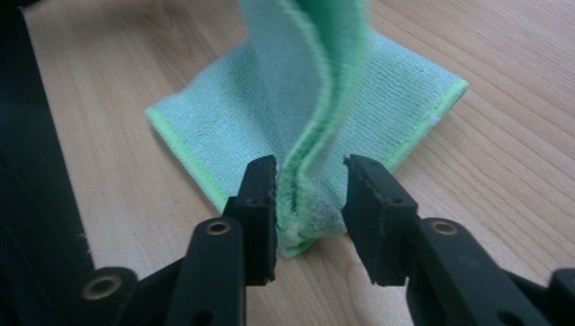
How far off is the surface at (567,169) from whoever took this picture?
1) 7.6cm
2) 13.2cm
2) 13.2cm
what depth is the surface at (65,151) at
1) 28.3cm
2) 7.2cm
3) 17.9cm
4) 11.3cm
3) 17.9cm
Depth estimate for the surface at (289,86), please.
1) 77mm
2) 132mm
2) 132mm
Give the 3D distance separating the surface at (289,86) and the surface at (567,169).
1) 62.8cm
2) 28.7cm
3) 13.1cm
3) 13.1cm
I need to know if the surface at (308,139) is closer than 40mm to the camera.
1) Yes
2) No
2) No
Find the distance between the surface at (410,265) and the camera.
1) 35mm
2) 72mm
2) 72mm
